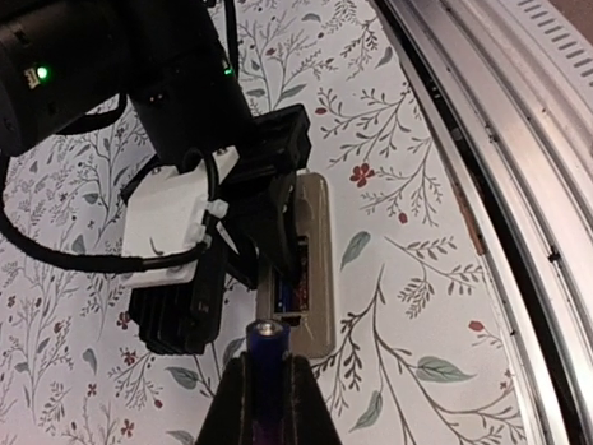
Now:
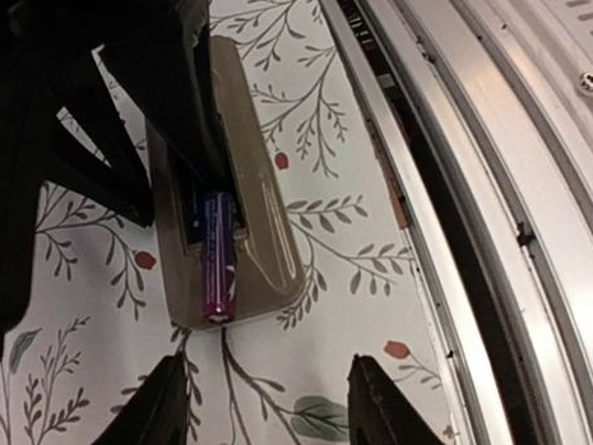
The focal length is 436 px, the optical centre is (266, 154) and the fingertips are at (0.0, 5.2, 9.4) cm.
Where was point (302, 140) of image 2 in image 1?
[415, 204]
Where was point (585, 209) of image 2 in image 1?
out of view
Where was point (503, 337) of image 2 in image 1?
[545, 321]
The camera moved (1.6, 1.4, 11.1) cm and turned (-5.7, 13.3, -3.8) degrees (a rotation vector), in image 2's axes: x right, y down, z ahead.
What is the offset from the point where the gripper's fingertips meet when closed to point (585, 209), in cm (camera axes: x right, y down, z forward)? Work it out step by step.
In image 1: out of view, so can't triangulate
Depth by eye ≈ 13.5 cm
Right of the camera ≈ 12.2 cm
Down from the camera ≈ 2.1 cm
From the fingertips = (right, down, depth) - fingertips = (12.2, 2.1, 13.5) - (0.0, 5.2, 9.4) = (12.2, -3.1, 4.1) cm
Would the fingertips close on that exact spot? no
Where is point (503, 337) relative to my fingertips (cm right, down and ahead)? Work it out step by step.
In image 1: (545, 321)
Lens distortion: too large to triangulate
Depth by eye ≈ 13.2 cm
Right of the camera ≈ 8.5 cm
Down from the camera ≈ 6.6 cm
From the fingertips = (right, down, depth) - fingertips = (8.5, 6.6, 13.2) - (0.0, 5.2, 9.4) = (8.5, 1.4, 3.8) cm
Would the fingertips close on that exact spot? no
